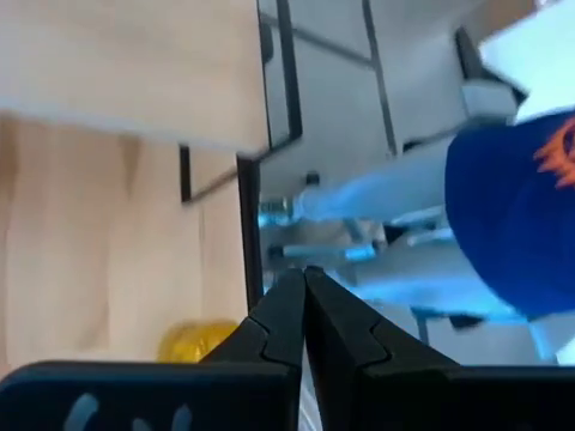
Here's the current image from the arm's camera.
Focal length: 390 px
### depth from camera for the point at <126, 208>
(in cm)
35.3 cm

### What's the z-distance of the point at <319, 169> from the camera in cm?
172.8 cm

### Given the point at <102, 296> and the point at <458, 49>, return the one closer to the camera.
the point at <102, 296>

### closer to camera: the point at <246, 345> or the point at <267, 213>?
the point at <246, 345>

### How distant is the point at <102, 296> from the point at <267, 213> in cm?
112.8 cm

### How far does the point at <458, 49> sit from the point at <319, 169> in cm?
200.8 cm

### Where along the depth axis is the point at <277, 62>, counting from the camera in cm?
28.6 cm

